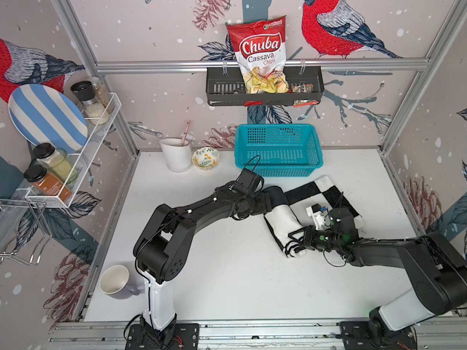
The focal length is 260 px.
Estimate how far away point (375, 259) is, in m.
0.62
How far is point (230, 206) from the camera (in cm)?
67.4
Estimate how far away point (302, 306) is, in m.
0.81
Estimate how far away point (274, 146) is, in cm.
124.9
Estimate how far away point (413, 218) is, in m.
1.06
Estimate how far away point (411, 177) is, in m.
1.10
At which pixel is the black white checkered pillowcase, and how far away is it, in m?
(287, 214), 0.931 m
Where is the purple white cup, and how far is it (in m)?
(117, 276), 0.778 m
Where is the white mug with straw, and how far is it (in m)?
(177, 150), 1.062 m
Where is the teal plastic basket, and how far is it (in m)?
(272, 150), 1.232 m
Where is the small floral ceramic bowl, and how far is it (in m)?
(206, 158), 1.194 m
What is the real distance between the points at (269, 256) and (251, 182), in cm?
30.6
